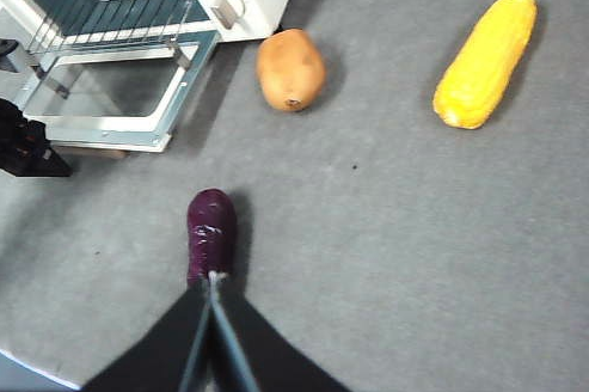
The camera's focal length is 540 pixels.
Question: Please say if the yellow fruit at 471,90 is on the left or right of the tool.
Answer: Right.

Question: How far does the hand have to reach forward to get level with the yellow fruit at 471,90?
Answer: 29.4 cm.

